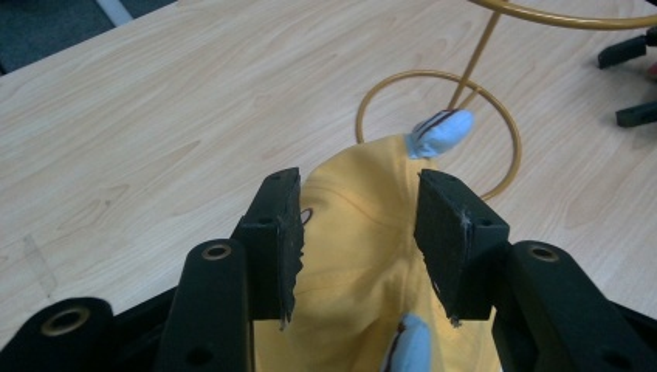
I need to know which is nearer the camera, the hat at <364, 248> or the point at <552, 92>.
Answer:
hat at <364, 248>
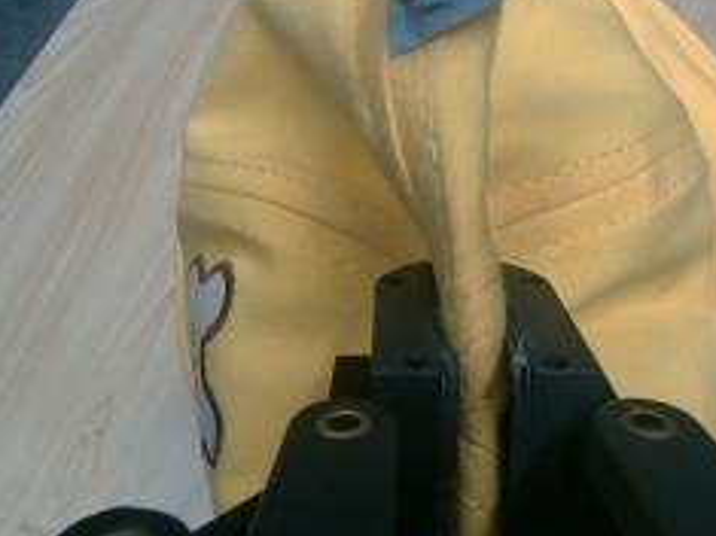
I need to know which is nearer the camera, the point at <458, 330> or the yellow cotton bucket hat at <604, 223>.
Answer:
point at <458, 330>
